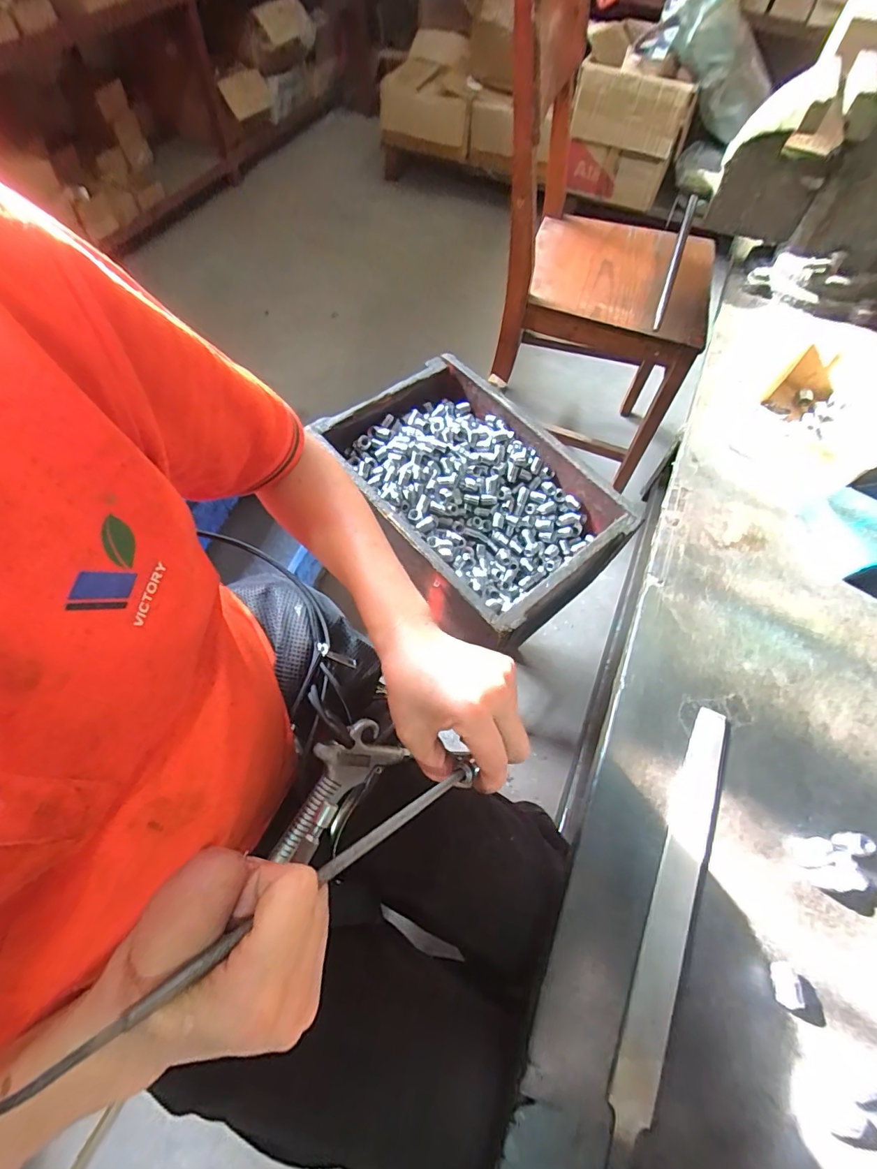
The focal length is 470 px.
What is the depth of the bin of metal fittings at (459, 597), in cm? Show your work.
Opposite edges: (370, 397), (573, 600)
Actual span ≈ 36.1 cm
Apparent span = √((573 − 370)² + (600 − 397)²) = 287 px
Distance = focal length × actual span / apparent span = 470 × 36.1 / 287 = 59.1 cm
